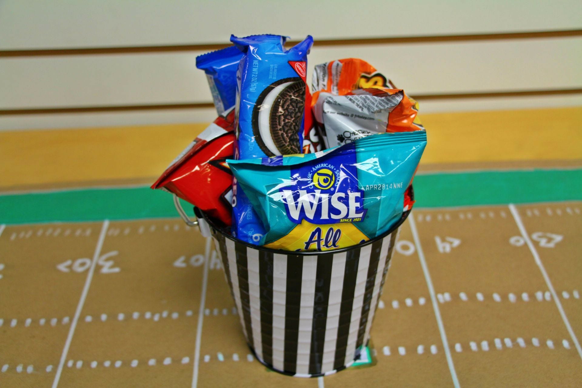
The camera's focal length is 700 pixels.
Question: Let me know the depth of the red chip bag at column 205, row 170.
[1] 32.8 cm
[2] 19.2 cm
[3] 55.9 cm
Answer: 3

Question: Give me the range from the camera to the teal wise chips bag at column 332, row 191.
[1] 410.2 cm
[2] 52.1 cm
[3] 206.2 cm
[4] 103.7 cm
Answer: 2

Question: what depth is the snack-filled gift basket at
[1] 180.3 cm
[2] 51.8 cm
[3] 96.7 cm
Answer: 2

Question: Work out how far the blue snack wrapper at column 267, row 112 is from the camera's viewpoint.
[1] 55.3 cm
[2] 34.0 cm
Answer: 1

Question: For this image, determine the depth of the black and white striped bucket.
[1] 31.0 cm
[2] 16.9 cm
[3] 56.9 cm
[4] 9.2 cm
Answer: 3

